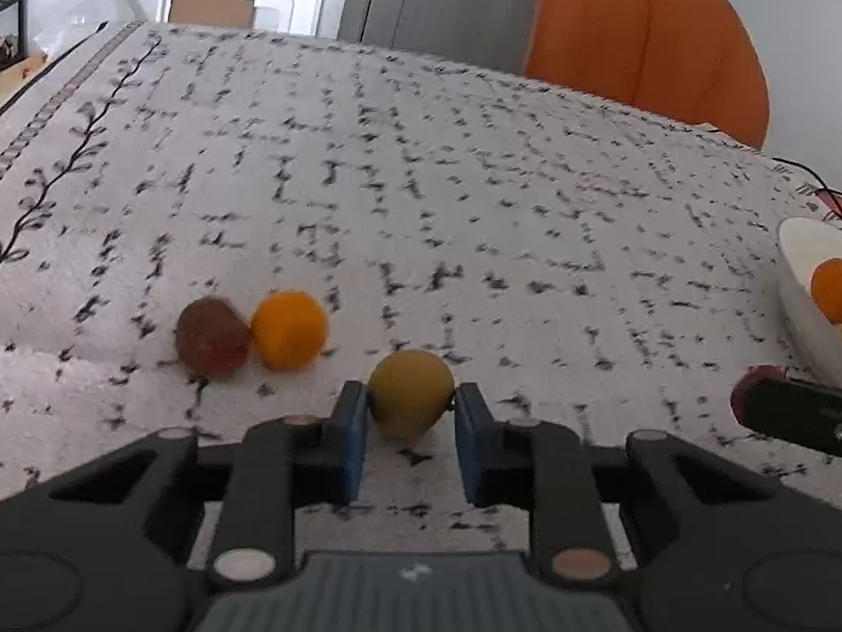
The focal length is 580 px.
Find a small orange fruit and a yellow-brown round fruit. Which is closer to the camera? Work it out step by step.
Small orange fruit: pixel (289, 324), depth ≈ 17.6 cm
Yellow-brown round fruit: pixel (409, 384), depth ≈ 14.7 cm
Depths: 14.7 < 17.6
Answer: yellow-brown round fruit
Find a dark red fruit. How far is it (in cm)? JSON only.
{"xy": [211, 335], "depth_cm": 16.4}
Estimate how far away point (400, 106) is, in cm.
37.3
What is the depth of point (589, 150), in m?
0.40
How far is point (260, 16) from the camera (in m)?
1.51
